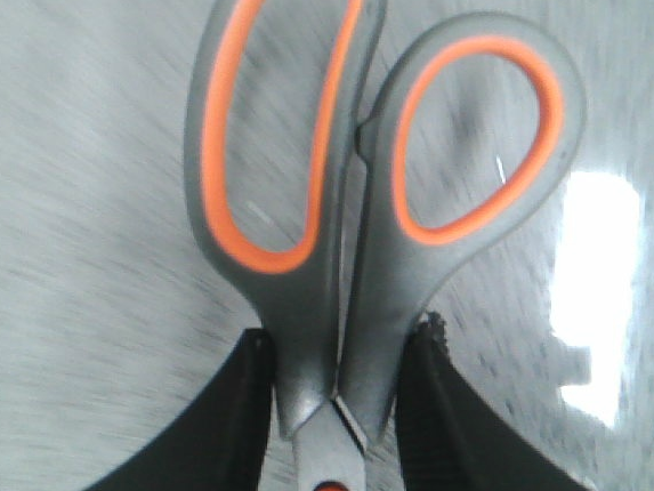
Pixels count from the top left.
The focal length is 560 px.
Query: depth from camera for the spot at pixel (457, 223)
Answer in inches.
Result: 4.1 in
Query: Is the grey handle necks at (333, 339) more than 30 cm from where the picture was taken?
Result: No
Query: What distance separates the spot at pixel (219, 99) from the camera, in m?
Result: 0.103 m
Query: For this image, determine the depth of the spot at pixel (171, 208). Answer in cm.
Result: 19.5 cm
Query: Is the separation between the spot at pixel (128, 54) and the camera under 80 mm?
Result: No
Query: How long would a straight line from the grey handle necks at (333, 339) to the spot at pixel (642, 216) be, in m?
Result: 0.110 m
